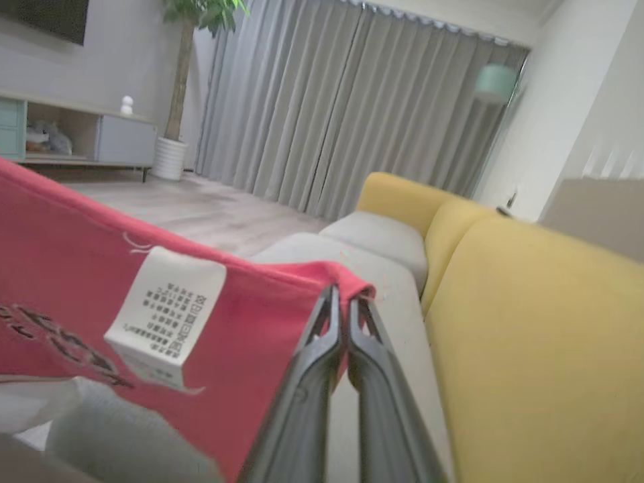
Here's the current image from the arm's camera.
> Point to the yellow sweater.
I don't see the yellow sweater anywhere in the frame.
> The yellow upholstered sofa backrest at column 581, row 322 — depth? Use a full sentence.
Seen from the camera, the yellow upholstered sofa backrest at column 581, row 322 lies at a depth of 0.37 m.
